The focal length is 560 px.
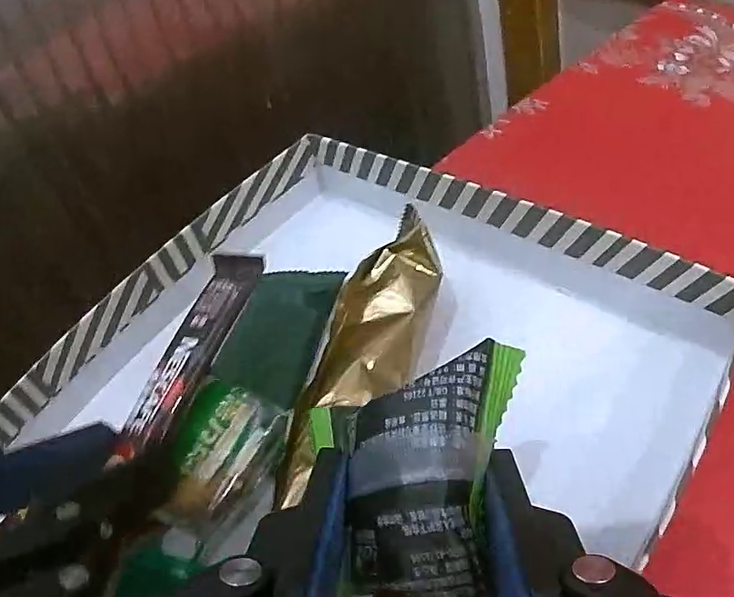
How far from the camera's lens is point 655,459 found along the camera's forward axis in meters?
0.16

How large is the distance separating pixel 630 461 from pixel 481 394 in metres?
0.09

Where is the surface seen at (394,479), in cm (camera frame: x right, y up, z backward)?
(0.5, -3.5, -10.6)

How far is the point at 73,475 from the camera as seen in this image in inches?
6.08

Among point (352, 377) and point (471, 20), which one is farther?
point (471, 20)

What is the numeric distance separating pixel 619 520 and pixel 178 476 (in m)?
0.14

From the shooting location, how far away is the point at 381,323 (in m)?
0.19

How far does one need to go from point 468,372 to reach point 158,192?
376mm

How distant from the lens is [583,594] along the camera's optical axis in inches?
2.66

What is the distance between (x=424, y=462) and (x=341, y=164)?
19.9 centimetres

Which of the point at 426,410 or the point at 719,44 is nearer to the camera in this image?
the point at 426,410

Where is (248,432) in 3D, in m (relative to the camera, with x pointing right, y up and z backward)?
(-0.039, -0.043, -0.176)

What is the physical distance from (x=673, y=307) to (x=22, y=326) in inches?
16.73

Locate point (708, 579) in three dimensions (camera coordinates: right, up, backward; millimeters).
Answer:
(105, -87, -134)

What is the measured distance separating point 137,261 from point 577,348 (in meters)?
0.36

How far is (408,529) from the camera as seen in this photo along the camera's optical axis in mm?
101

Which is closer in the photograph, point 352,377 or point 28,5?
point 352,377

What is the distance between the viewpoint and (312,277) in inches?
9.81

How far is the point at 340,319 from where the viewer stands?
0.642 feet

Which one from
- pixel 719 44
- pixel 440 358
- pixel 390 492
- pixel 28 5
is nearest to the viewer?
pixel 390 492

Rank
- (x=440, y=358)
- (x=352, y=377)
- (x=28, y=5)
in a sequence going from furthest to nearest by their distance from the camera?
1. (x=28, y=5)
2. (x=440, y=358)
3. (x=352, y=377)

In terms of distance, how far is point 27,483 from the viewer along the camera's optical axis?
5.56 inches

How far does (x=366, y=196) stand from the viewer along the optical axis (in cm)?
27.5
